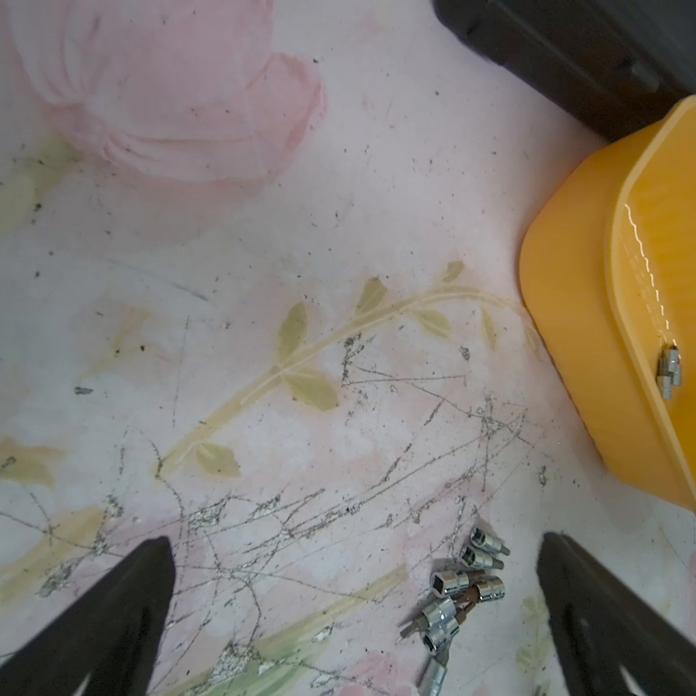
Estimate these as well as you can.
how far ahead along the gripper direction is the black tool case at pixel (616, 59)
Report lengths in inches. 7.5 inches.
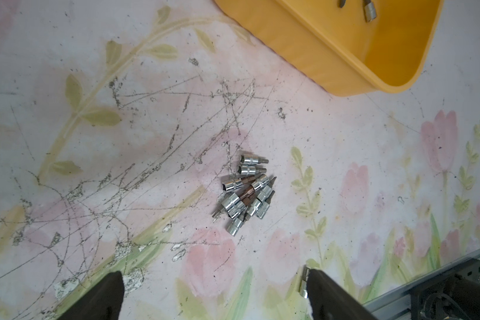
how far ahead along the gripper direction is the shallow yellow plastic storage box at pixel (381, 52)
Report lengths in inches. 8.5 inches.
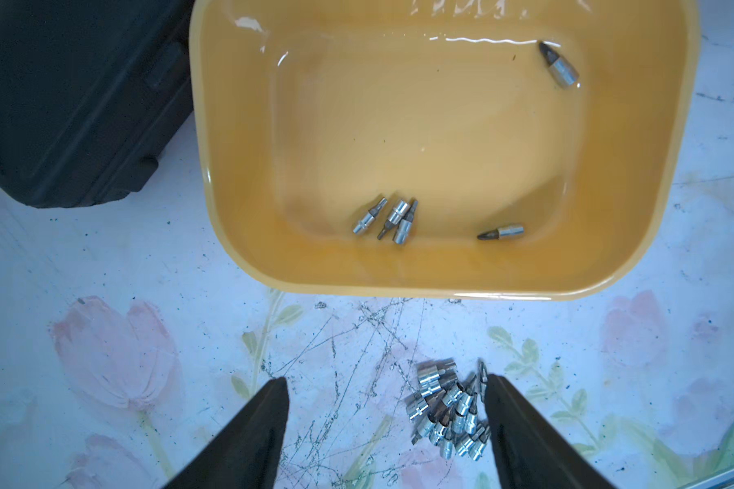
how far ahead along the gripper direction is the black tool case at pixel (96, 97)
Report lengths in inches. 3.8 inches.
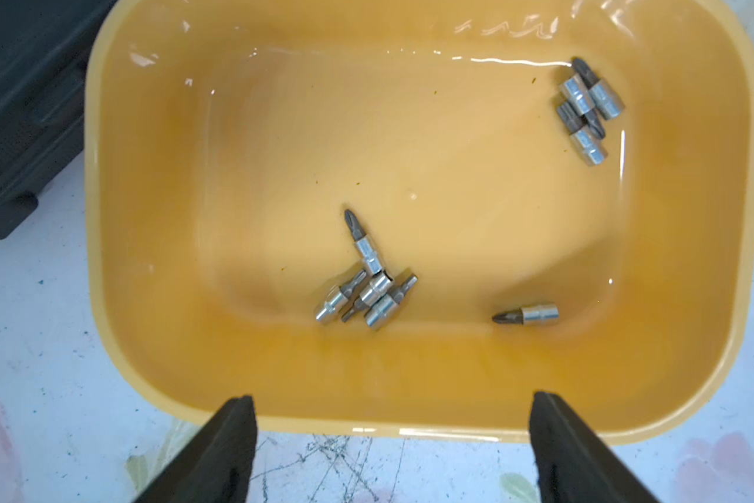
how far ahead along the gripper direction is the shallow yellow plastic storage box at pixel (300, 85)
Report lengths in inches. 5.6 inches.
